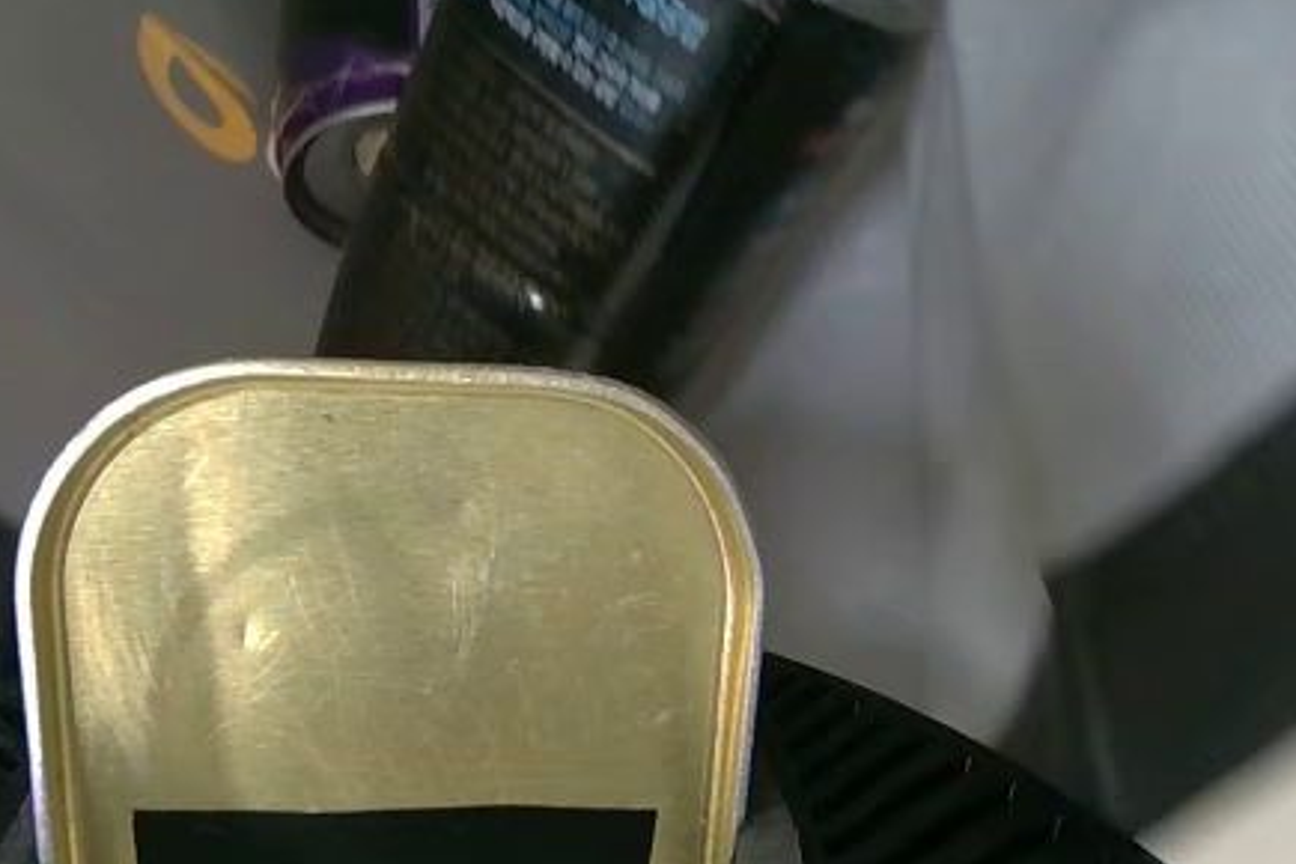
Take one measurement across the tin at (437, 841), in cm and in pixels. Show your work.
True size ≈ 5.4 cm
Edges: (43, 841), (731, 841)
Size in the image = 731 - 43 = 688 px
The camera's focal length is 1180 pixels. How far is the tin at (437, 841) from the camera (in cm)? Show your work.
Distance = focal length * true size / size in the image = 1180 * 5.4 / 688 = 9.3 cm
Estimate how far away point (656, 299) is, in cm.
18.7
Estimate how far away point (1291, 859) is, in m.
0.231
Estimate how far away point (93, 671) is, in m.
0.088
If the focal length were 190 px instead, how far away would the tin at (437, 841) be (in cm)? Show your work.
Distance = focal length * true size / size in the image = 190 * 5.4 / 688 = 1.5 cm
